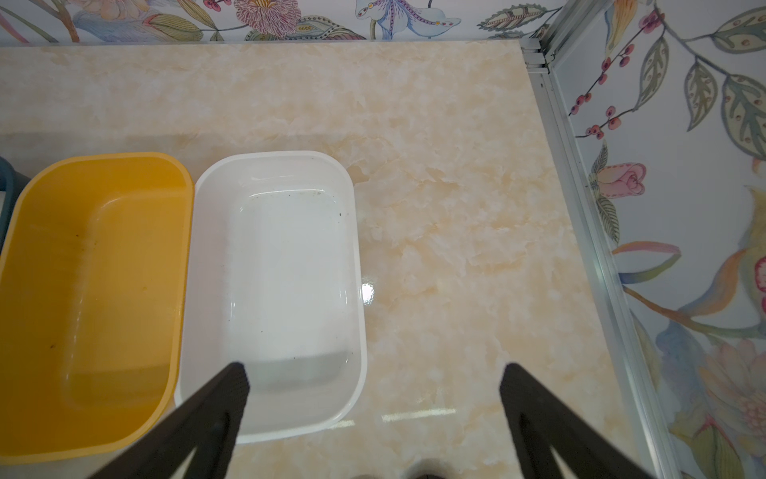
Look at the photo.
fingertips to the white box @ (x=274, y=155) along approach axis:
9 in
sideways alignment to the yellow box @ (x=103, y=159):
left: 11 in
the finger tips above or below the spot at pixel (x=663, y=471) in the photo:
above
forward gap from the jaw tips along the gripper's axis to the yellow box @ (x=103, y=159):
8 in
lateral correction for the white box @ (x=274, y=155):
left
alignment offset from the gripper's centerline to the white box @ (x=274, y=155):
left: 4 in, then up: 1 in
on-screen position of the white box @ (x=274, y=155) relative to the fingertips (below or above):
above
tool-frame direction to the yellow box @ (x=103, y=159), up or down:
up
